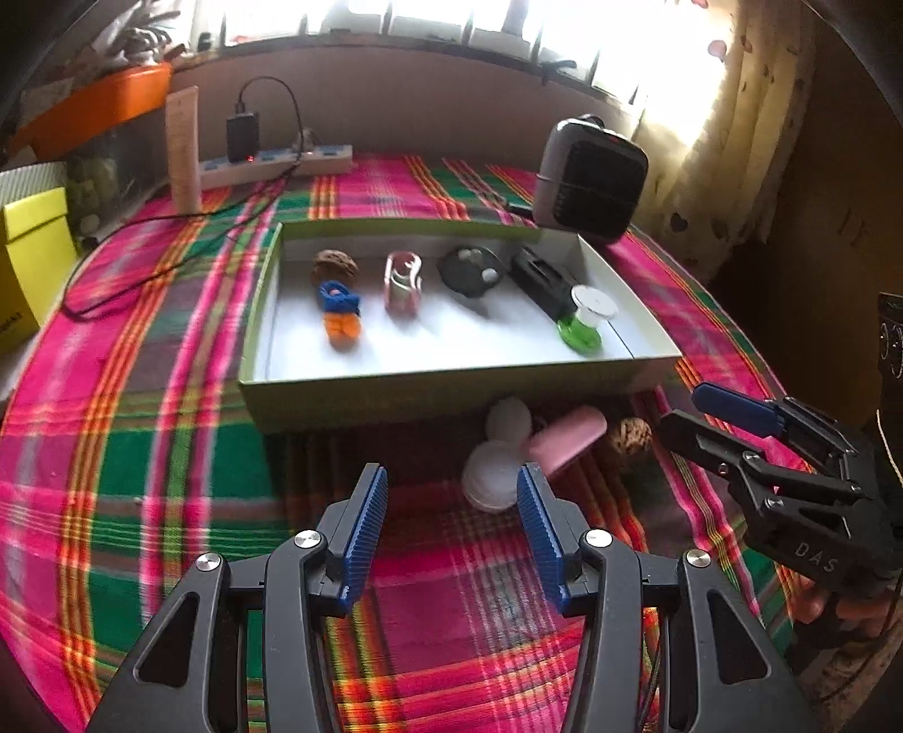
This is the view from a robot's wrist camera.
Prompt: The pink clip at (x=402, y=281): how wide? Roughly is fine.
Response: approx. 2 centimeters

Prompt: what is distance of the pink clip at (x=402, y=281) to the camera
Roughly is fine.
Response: approx. 21 centimeters

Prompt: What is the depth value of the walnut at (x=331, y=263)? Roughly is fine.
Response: approx. 19 centimeters

